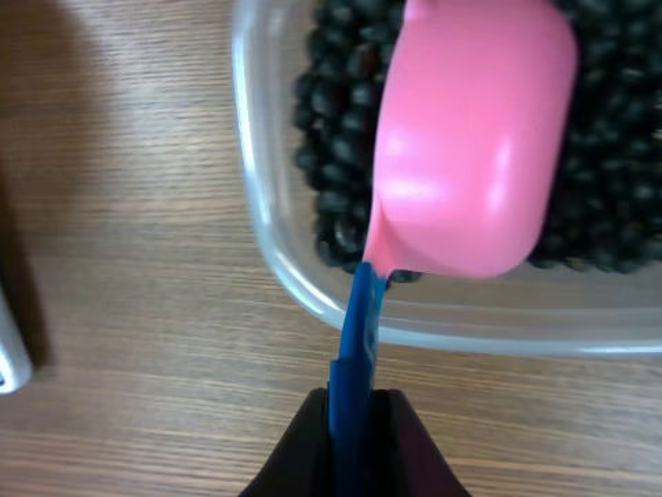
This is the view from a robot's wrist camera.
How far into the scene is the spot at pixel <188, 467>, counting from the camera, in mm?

259 mm

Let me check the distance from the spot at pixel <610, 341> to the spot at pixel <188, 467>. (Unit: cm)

23.6 cm

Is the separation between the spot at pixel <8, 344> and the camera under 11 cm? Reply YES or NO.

NO

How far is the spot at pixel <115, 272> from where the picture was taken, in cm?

23.2 cm

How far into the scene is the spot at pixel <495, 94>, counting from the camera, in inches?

4.6 in

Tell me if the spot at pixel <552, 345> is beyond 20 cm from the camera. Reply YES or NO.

NO

